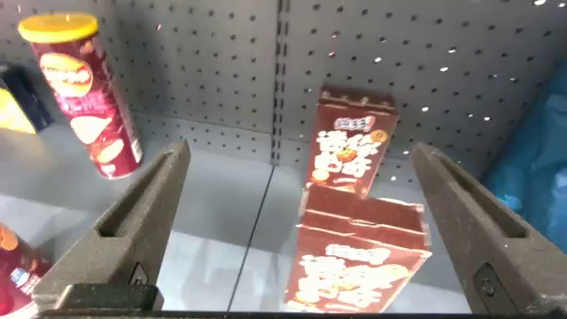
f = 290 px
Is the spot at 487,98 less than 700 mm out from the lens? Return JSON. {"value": true}
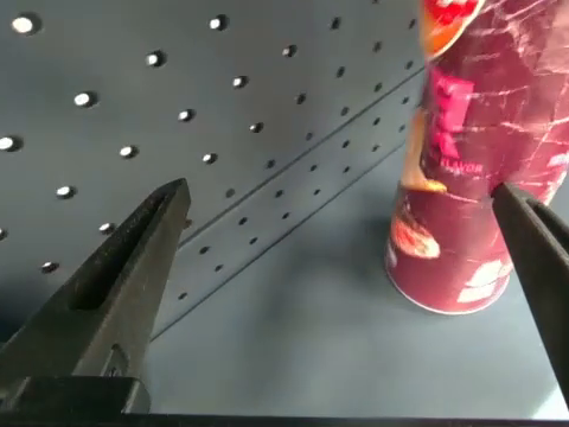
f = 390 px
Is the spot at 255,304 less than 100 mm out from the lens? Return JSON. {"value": false}
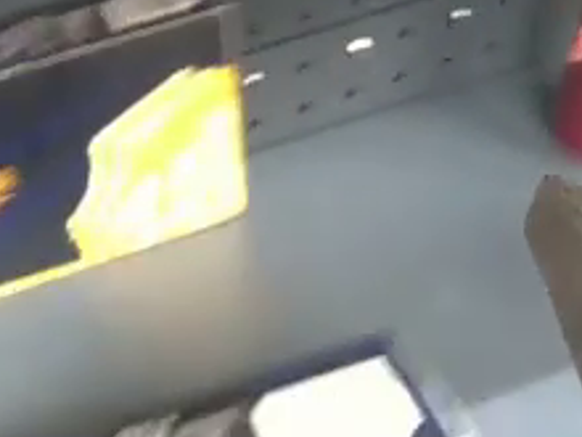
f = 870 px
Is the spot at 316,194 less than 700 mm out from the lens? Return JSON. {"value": true}
